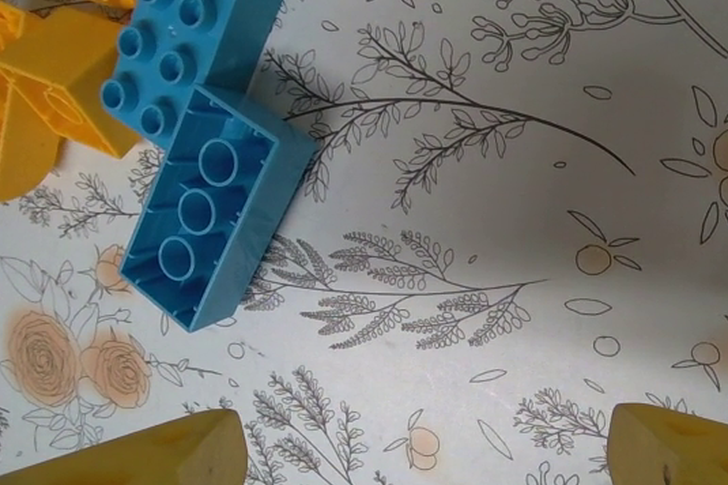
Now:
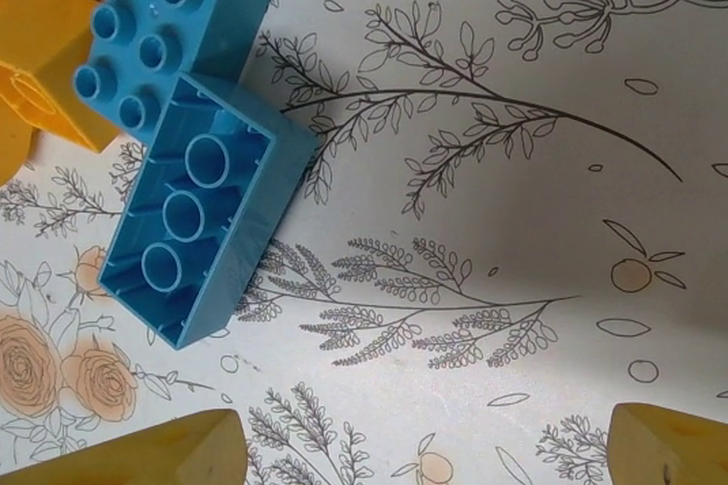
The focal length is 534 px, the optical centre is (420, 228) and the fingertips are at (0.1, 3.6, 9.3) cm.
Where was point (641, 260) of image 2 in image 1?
[602, 246]
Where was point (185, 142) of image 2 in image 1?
[199, 146]
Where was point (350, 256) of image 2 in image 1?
[345, 248]
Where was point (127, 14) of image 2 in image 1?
[148, 35]
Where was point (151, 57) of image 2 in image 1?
[170, 72]
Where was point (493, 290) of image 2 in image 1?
[473, 276]
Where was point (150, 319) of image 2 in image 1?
[165, 305]
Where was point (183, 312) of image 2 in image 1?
[195, 299]
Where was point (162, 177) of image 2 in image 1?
[178, 178]
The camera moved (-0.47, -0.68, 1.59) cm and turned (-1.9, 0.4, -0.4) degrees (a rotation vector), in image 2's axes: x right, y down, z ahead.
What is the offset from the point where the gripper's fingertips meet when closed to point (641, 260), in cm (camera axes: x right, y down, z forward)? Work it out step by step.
Match in image 1: (602, 246)
Lens distortion: small
With the camera's turn undone = (602, 246) rotated by (1.9, -0.4, 0.4) degrees = (598, 230)
Shift in x = 598 - 641 = -43 px
Pixels from centre = 598 - 420 = 178 px
Depth = (focal length × move right - pixels from centre × move ahead) / shift = (534 × (-0.47) - 178 × 1.59) / (-43) = (-250.98 - 283.02) / (-43) = -534 / (-43) = 12.4 cm
Right of the camera = (x - centre x) × depth / focal length = (641 - 420) × 12.4 / 534 = 5.1 cm
Down from the camera = (y - centre y) × depth / focal length = (260 - 228) × 12.4 / 534 = 0.7 cm
From the fingertips = (right, down, depth) - fingertips = (5.1, 0.7, 12.4) - (0.1, 3.6, 9.3) = (5.0, -2.9, 3.1) cm
Between the fingers? no
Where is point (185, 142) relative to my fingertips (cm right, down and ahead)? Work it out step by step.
Match in image 1: (199, 146)
Lens distortion: small
With the camera's turn undone = (199, 146) rotated by (1.9, -0.4, 0.4) degrees = (194, 126)
Shift in y = 126 - 142 = -16 px
Pixels from centre = 126 - 228 = -102 px
Depth = (focal length × move down - pixels from centre × move ahead) / shift = (534 × (-0.68) - (-102) × 1.59) / (-16) = (-363.12 - (-162.18)) / (-16) = -200.94 / (-16) = 12.6 cm
Right of the camera = (x - centre x) × depth / focal length = (185 - 420) × 12.6 / 534 = -5.5 cm
Down from the camera = (y - centre y) × depth / focal length = (142 - 228) × 12.6 / 534 = -2.0 cm
From the fingertips = (right, down, depth) - fingertips = (-5.5, -2.0, 12.6) - (0.1, 3.6, 9.3) = (-5.6, -5.6, 3.3) cm
Between the fingers? no
